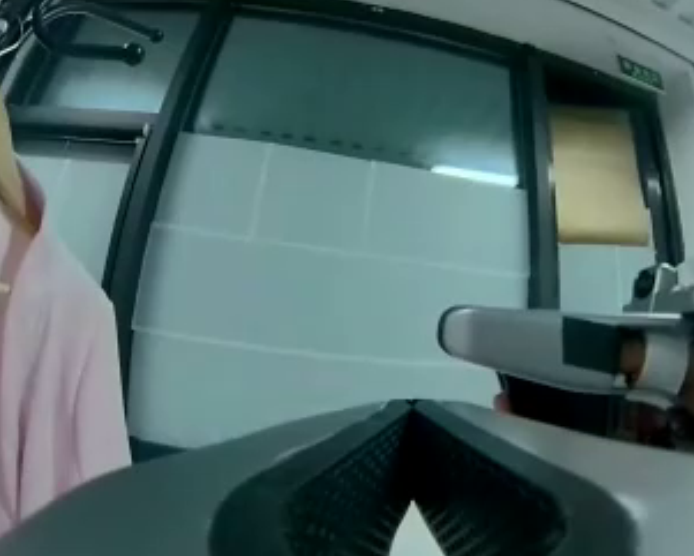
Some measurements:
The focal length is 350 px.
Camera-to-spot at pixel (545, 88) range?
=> 143 centimeters
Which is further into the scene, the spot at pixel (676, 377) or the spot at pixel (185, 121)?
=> The spot at pixel (185, 121)
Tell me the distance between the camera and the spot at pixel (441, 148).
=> 144 centimeters
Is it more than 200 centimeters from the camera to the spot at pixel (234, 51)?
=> No
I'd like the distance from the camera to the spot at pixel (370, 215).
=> 136 centimeters
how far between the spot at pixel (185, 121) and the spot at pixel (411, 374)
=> 140 centimeters
